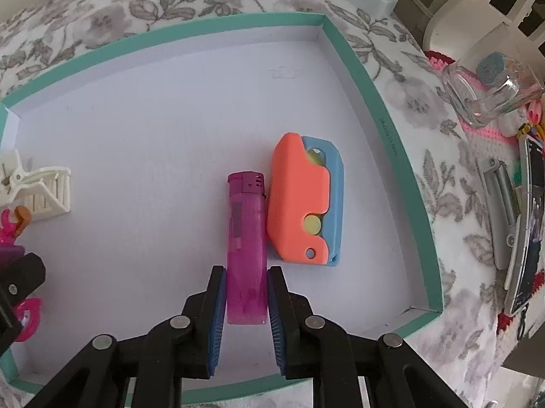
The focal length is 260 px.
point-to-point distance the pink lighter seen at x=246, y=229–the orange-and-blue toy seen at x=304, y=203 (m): 0.032
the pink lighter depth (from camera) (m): 0.126
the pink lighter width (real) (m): 0.019
